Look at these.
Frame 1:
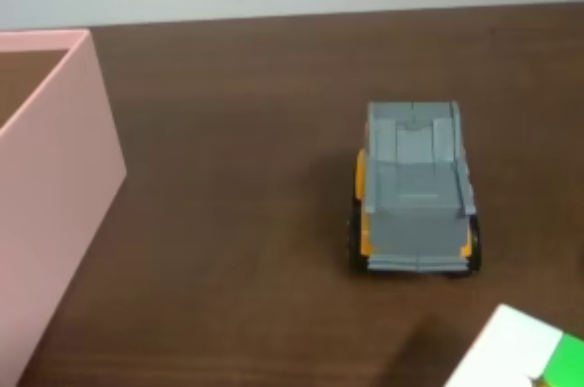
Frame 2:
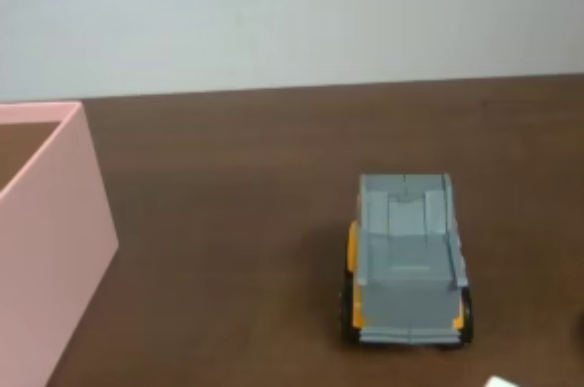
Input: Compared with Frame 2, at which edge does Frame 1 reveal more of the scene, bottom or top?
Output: Bottom
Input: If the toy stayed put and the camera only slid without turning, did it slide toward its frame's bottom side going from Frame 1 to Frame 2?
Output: No
